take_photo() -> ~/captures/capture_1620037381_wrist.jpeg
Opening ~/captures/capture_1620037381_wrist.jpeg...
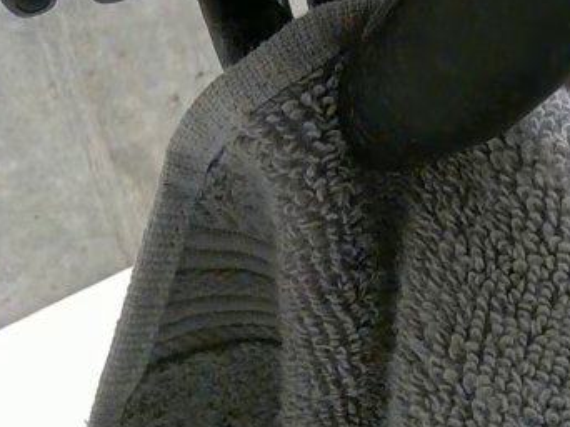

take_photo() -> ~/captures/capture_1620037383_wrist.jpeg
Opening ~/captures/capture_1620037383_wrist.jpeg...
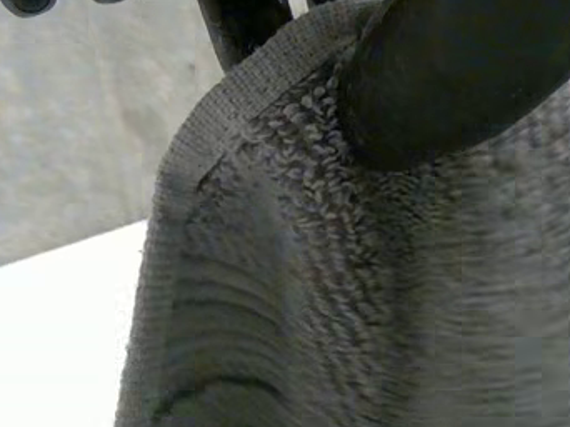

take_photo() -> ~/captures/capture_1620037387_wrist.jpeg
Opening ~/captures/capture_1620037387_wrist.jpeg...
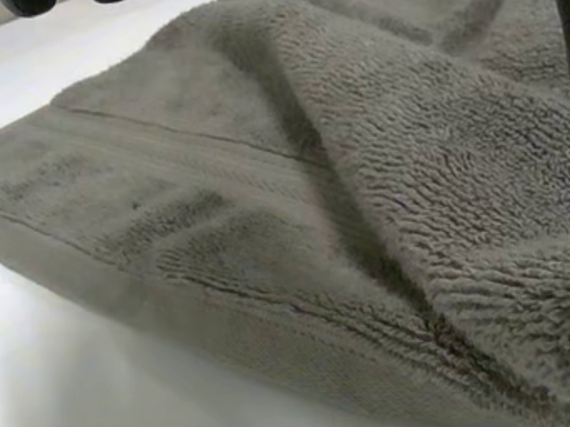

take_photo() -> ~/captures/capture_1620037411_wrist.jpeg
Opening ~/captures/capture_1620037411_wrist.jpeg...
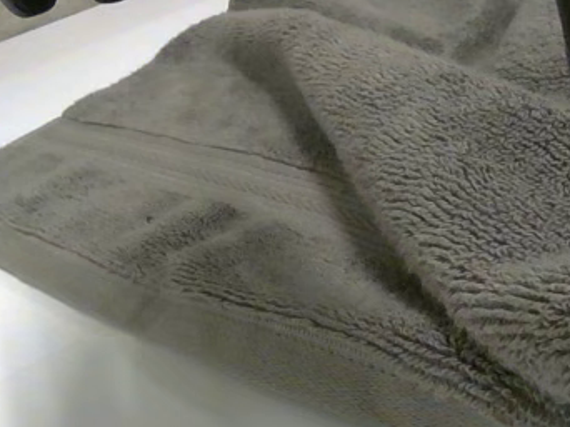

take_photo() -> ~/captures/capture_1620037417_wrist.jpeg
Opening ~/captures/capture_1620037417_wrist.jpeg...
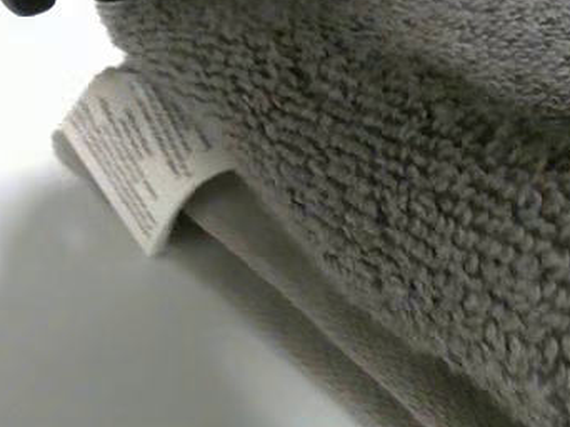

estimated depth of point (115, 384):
21.1 cm.
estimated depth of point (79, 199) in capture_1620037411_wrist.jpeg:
30.2 cm.
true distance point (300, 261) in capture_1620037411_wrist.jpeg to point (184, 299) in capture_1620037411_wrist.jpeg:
4.1 cm.
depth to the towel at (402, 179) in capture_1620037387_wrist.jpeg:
17.8 cm.
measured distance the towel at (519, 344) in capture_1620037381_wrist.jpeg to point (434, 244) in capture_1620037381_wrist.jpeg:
1.9 cm.
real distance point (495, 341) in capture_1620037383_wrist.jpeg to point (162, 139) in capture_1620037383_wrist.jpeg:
65.1 cm.
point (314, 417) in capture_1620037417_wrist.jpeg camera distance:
20.3 cm.
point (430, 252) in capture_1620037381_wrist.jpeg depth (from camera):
10.1 cm.
